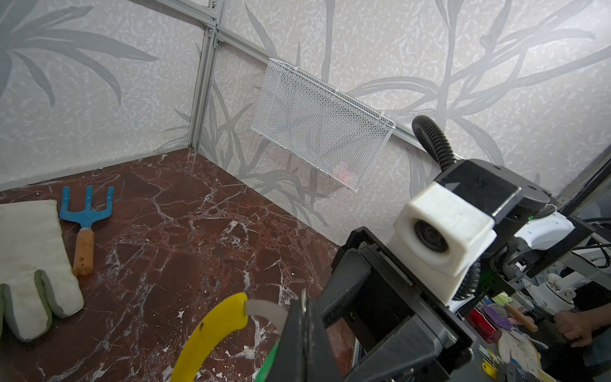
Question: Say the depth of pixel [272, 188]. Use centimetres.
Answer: 78.2 centimetres

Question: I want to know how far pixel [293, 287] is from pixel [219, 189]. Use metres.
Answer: 0.354 metres

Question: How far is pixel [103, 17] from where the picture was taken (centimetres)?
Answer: 43.7 centimetres

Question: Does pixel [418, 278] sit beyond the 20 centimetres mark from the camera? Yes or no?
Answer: no

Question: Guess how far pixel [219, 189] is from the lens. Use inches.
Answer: 25.8 inches

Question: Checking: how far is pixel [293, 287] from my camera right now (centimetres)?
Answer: 49.4 centimetres

